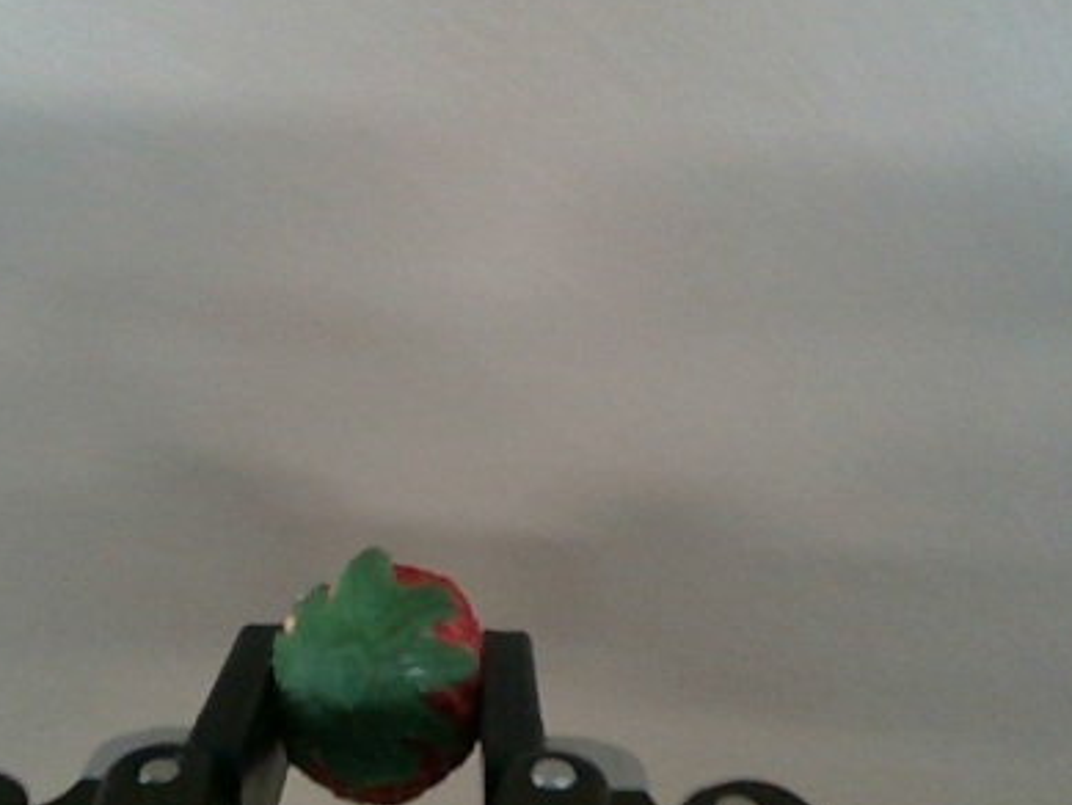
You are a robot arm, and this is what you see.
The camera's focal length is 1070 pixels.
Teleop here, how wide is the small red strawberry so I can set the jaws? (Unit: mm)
26
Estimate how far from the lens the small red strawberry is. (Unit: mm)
132
